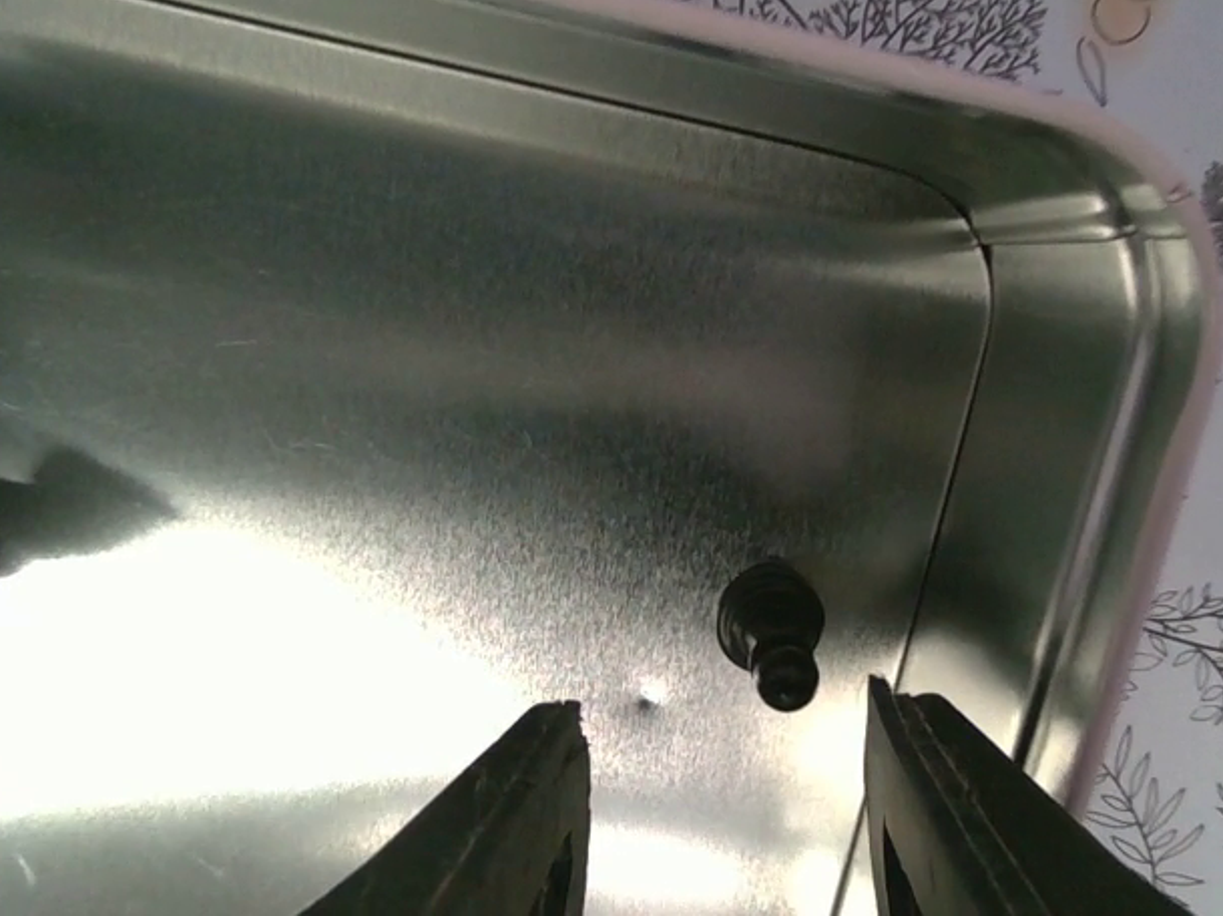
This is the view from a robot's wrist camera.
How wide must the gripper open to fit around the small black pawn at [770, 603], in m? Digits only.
0.015
